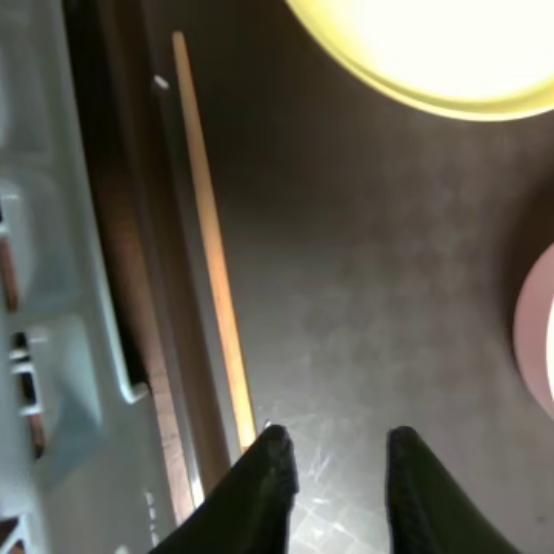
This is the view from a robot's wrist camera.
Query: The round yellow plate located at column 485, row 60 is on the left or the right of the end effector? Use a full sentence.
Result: For alignment with the round yellow plate located at column 485, row 60, the direction of travel is right.
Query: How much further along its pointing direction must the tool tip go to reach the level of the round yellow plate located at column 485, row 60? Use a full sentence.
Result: The approach-axis offset between the TCP and the round yellow plate located at column 485, row 60 is 168 mm.
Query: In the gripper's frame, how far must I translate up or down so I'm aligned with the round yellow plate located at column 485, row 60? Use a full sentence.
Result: For the arm to point straight at the round yellow plate located at column 485, row 60, its up/down shift in the tool frame is 62 mm up.
